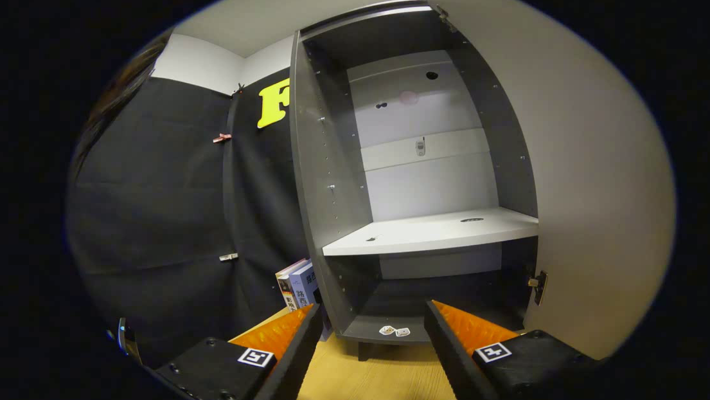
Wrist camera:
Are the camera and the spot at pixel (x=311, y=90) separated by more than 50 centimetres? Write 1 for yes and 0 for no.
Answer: 0
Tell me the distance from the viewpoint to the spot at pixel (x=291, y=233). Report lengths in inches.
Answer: 32.0
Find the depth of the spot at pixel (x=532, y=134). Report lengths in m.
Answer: 0.175
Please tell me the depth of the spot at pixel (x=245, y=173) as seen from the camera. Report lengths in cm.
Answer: 90.3
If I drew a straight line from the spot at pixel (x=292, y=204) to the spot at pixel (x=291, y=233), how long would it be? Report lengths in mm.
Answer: 131
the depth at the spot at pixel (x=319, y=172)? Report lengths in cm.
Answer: 35.0
